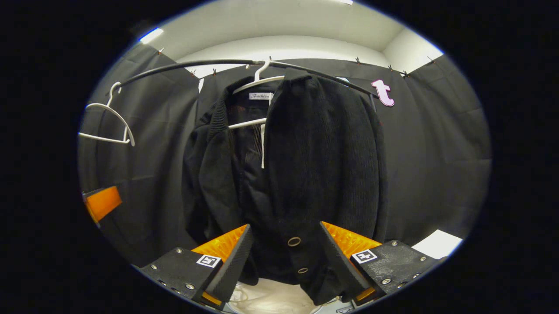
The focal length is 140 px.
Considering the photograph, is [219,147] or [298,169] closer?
[298,169]

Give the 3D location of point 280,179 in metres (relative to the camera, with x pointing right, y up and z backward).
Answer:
(0.000, -0.030, -0.190)

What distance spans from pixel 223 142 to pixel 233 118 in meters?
0.078

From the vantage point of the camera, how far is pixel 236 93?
0.894 feet

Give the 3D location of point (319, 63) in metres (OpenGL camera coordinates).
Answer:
(0.336, 0.945, -0.890)

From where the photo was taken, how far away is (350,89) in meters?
0.183

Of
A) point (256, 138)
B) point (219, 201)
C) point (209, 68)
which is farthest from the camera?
point (209, 68)

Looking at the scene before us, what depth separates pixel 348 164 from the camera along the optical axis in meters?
0.171

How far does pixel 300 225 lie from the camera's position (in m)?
0.193

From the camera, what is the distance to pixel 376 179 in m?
0.147

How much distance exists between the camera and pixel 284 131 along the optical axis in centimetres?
18.7

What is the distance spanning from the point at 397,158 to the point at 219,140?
1021 mm

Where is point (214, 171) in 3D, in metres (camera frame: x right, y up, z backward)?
(-0.117, -0.023, -0.227)

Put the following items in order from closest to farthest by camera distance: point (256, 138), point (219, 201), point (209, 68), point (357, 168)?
1. point (357, 168)
2. point (219, 201)
3. point (256, 138)
4. point (209, 68)

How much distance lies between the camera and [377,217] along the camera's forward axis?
140 millimetres

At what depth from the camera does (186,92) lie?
912mm

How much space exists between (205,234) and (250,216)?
13.7 centimetres

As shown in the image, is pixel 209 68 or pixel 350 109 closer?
pixel 350 109

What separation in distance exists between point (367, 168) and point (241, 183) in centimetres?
23.6

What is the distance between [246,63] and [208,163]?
28.1 cm

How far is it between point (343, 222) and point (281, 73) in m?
1.227

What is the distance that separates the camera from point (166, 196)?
0.717 meters

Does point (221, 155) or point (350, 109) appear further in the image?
point (221, 155)
